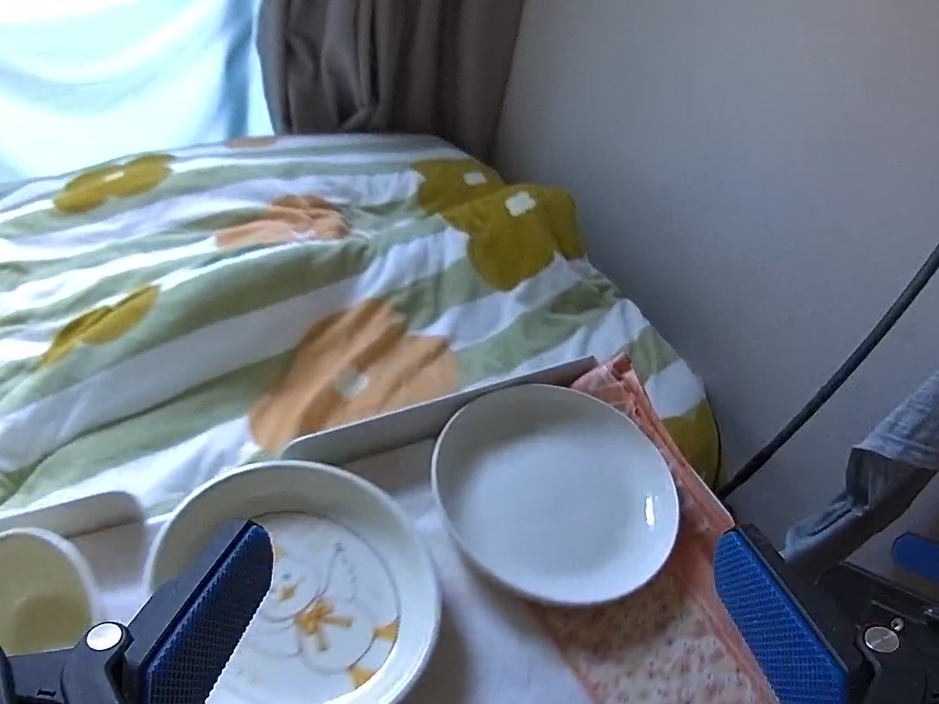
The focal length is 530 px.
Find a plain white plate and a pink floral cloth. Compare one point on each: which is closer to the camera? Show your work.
Plain white plate: pixel (556, 495), depth: about 39.3 cm
Pink floral cloth: pixel (676, 700), depth: about 29.1 cm
Compare the depths: 29.1 < 39.3
Closer: pink floral cloth
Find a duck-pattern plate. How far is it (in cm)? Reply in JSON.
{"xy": [324, 606], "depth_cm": 29.4}
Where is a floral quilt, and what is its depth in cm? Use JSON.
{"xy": [153, 297], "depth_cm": 56.1}
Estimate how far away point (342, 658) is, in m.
0.27
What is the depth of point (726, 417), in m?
0.95
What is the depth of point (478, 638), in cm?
30.4
